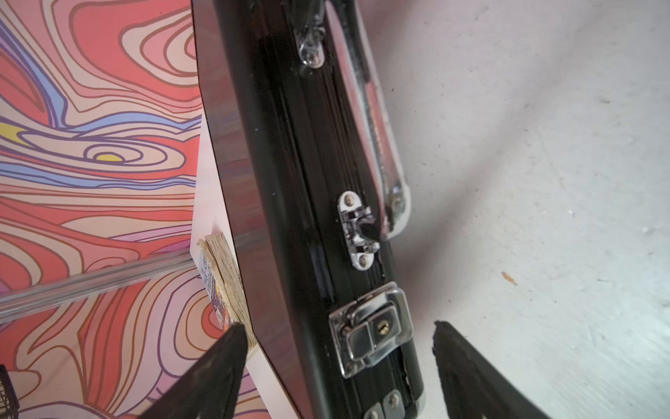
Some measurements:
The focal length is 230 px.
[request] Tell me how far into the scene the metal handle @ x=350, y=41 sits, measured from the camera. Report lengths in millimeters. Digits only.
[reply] 73
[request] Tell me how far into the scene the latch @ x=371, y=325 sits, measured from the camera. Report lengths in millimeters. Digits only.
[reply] 97
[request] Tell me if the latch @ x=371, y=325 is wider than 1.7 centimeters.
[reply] yes
